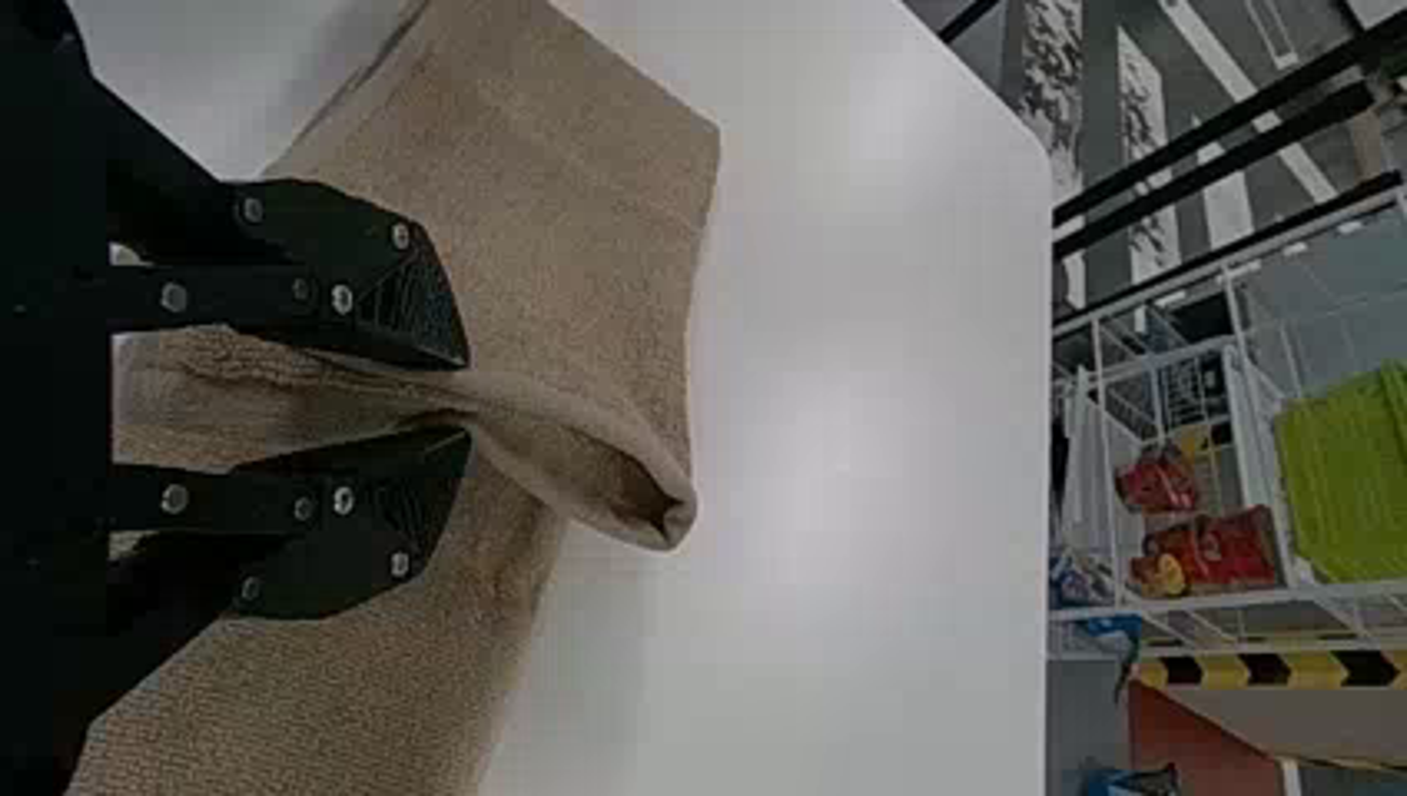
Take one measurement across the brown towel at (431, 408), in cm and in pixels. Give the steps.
True size ≈ 20.6 cm
Edge pixels: (128, 376), (686, 436)
Size in pixels = √((686 − 128)² + (436 − 376)²) = 561 px
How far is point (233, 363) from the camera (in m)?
0.228
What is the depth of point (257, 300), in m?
0.133
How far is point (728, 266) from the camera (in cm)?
41.5
